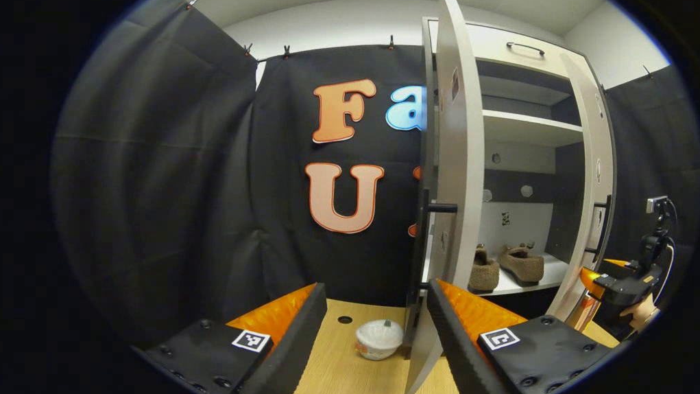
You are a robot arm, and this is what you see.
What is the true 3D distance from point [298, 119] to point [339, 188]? 40.1 cm
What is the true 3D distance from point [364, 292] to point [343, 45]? 137.8 cm
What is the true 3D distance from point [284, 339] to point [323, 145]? 85.0 cm
